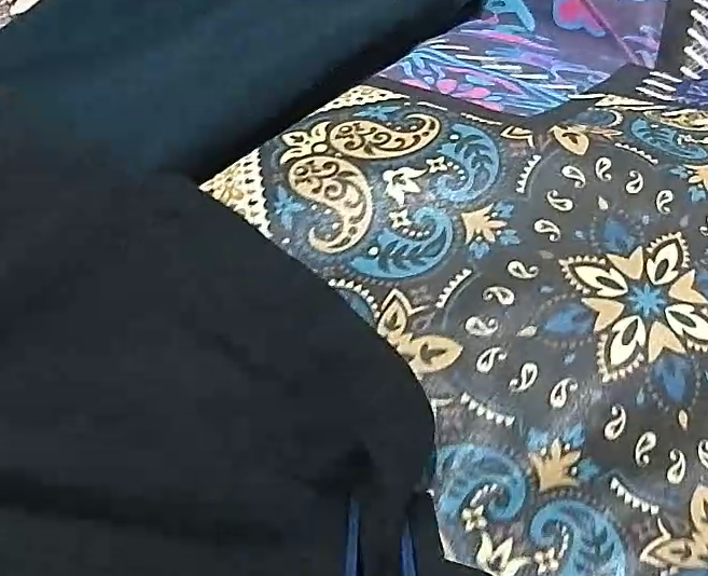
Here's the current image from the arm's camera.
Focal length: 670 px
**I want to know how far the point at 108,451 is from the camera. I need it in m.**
I'd say 0.118 m.

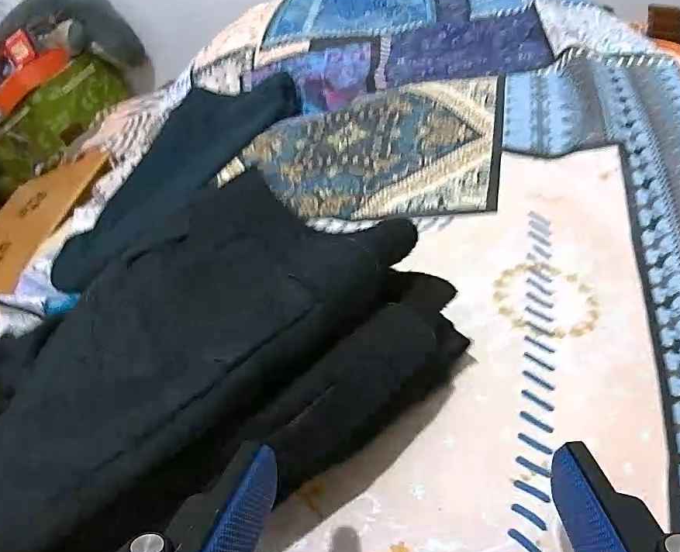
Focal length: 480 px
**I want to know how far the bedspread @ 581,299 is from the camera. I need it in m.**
I'd say 0.218 m.

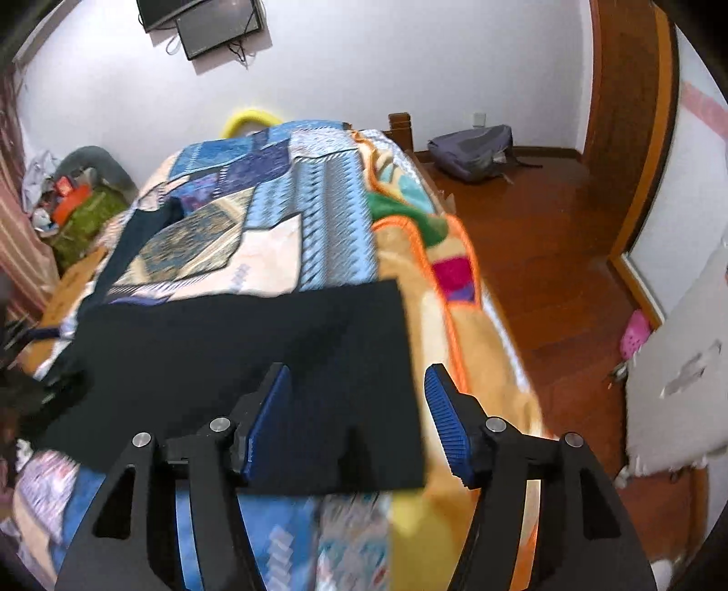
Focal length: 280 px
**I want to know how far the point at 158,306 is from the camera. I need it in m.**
I'd say 0.270 m.

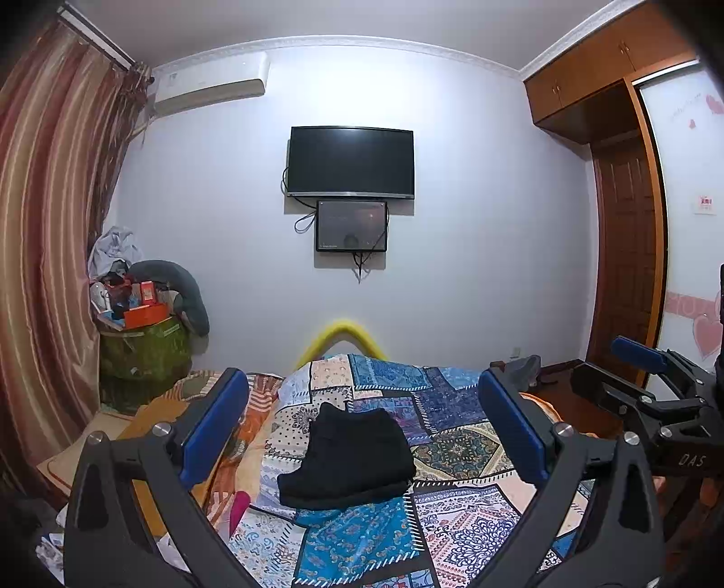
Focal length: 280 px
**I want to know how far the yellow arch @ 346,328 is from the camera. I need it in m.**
I'd say 1.626 m.

